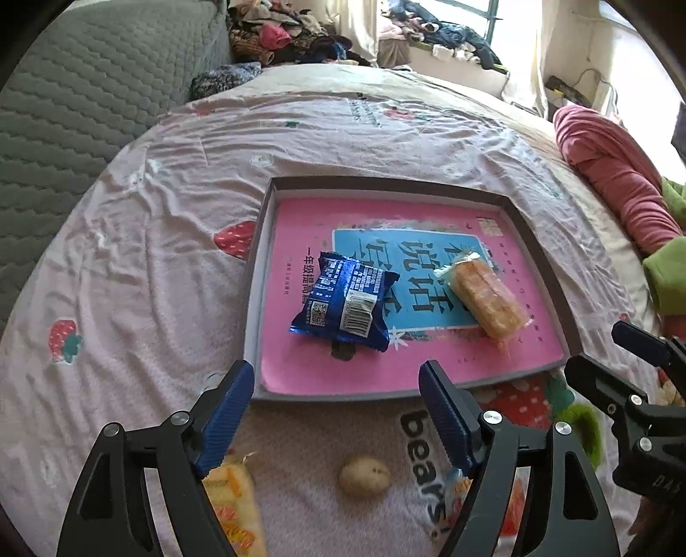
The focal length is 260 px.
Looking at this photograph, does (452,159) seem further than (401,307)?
Yes

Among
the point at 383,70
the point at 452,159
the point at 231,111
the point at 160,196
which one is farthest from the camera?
the point at 383,70

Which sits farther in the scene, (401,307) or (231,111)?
(231,111)

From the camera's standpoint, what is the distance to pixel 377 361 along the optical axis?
19.7cm

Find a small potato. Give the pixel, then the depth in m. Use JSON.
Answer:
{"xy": [365, 476], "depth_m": 0.138}

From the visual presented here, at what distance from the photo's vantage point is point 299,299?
0.725 feet

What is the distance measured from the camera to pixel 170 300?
21.5cm

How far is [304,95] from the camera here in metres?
0.532

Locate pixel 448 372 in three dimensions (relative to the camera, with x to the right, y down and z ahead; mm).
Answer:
(88, 63, 193)

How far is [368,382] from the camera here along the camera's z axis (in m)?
0.188

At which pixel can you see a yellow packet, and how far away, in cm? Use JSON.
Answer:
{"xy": [232, 506], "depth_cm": 11.3}

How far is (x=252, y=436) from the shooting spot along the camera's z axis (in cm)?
16.3

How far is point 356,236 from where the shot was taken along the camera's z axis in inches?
10.46

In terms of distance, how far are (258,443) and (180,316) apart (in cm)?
12.9

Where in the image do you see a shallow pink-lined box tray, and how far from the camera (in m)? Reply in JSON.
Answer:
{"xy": [257, 266], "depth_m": 0.219}

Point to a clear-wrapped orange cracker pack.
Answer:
(487, 298)

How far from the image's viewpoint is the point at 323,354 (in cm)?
19.7

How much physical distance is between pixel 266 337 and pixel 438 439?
0.508 feet

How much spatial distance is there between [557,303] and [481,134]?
475mm

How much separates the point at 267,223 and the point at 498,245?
26.4cm

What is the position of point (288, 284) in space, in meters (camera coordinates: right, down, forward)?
(-0.044, -0.008, 0.229)

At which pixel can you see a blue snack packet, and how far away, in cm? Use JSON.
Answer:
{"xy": [345, 302], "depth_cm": 19.2}
